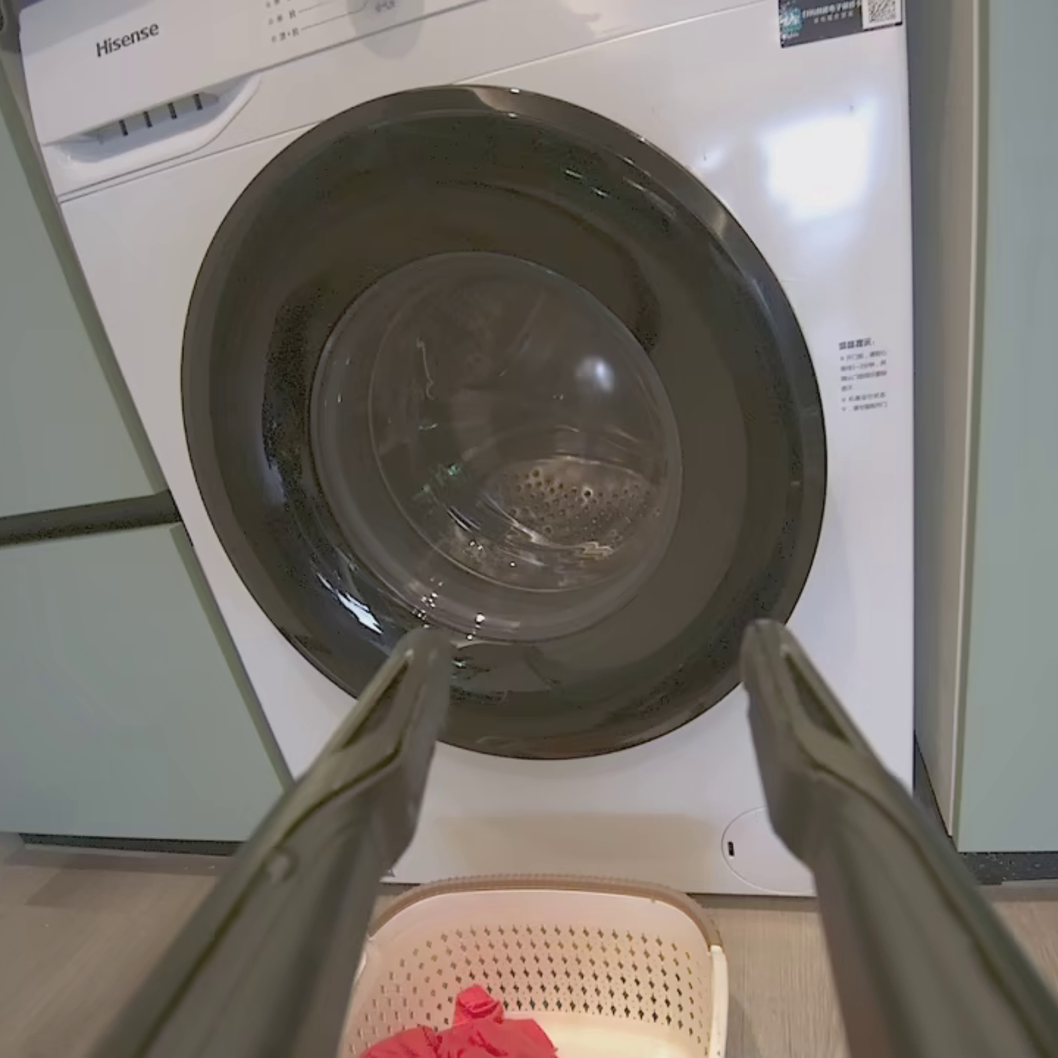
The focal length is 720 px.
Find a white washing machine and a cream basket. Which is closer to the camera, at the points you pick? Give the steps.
White washing machine: at (825, 178), depth ≈ 42.3 cm
Cream basket: at (563, 941), depth ≈ 60.1 cm
Comparison: 42.3 < 60.1
Closer to the camera: white washing machine
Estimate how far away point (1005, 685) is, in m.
0.549
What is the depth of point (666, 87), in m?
0.419
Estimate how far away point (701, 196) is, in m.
0.419
